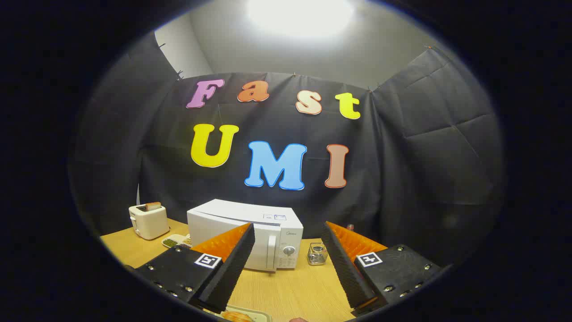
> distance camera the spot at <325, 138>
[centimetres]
85.6 centimetres
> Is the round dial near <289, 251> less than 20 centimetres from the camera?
No
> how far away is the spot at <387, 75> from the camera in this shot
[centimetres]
142.1 centimetres
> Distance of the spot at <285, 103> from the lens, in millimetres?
877 millimetres
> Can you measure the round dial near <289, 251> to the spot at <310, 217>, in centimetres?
42.2 centimetres
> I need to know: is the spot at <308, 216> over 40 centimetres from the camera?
Yes
